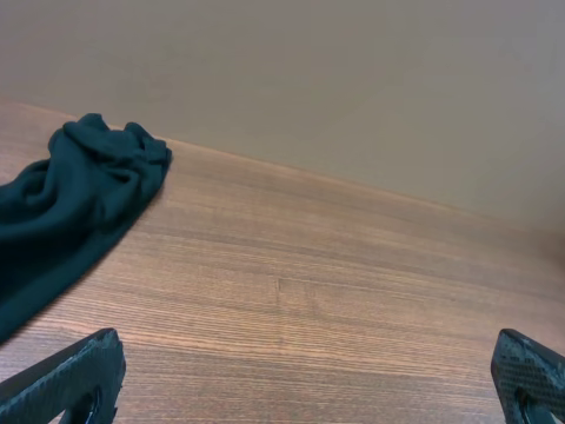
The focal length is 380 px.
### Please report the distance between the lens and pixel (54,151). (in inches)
16 in

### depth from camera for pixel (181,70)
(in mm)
544 mm

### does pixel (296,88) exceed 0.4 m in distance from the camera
yes

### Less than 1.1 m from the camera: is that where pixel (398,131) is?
yes

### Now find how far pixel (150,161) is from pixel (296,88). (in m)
0.23 m

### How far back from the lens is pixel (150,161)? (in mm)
484 mm

